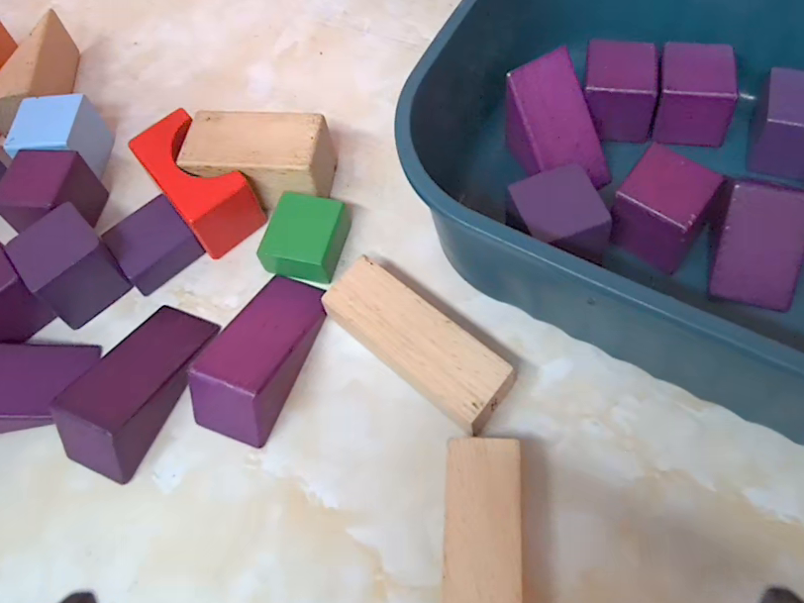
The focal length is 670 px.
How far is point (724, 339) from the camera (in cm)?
17.8
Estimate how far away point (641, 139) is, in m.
0.29
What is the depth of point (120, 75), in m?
0.36
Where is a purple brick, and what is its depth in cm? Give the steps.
Pixel: (248, 365)
Endpoints: (216, 431), (289, 278)
Size in the image = sqrt((289 - 216)**2 + (431 - 278)**2) = 170 px
Real size ~ 6.3 cm
Depth = focal length * real size / size in the image = 670 * 6.3 / 170 = 24.8 cm
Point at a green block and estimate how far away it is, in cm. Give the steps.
Pixel: (307, 230)
Endpoints: (292, 277), (315, 197)
Size in the image = sqrt((315 - 292)**2 + (277 - 197)**2) = 83 px
Real size ~ 3.3 cm
Depth = focal length * real size / size in the image = 670 * 3.3 / 83 = 26.6 cm
